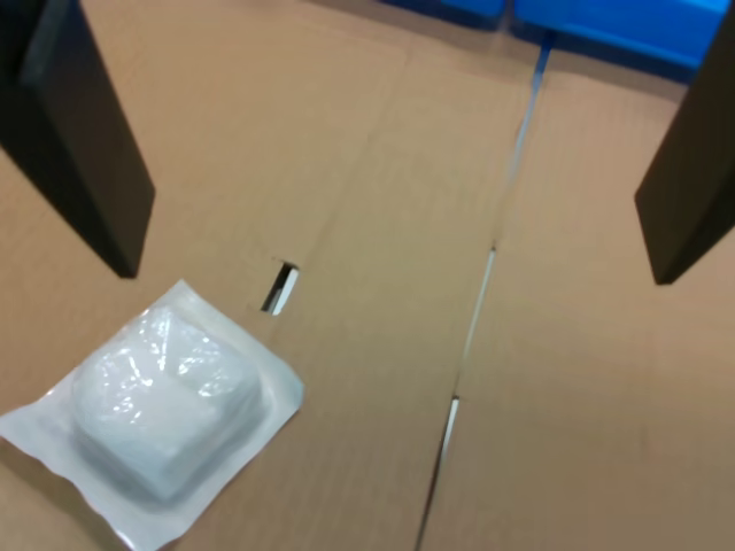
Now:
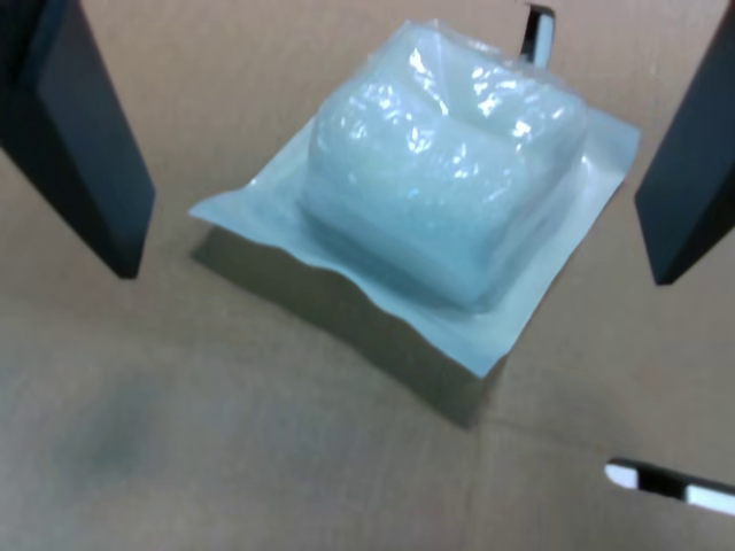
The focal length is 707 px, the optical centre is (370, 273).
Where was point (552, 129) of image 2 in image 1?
[226, 391]
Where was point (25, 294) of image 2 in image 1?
out of view
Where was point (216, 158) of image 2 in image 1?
[25, 376]
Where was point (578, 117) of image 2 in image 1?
[245, 381]
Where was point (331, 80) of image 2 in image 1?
[123, 316]
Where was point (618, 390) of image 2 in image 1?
out of view
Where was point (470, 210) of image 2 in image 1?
[156, 447]
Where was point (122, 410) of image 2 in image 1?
out of view
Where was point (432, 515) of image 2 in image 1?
out of view
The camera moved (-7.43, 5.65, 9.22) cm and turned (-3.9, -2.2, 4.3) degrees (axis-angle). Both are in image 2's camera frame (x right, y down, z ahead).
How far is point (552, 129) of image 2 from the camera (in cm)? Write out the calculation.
In image 1: (226, 391)
Lens distortion: small
Without the rotation = (226, 391) rotated by (3.9, 2.2, -4.3) degrees = (263, 351)
Parallax in x = 263 − 552 = -289 px
Pixels from centre = 263 − 370 = -107 px
Depth = (focal length × move right − pixels from centre × move ahead) ÷ parallax = (707 × (-7.43) − (-107) × 9.22) ÷ (-289) = (-5253.01 − (-986.54)) ÷ (-289) = -4266.47 ÷ (-289) = 14.8 cm
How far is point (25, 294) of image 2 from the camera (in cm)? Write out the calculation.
In image 1: out of view, so can't triangulate
Estimated depth ≈ 15.0 cm
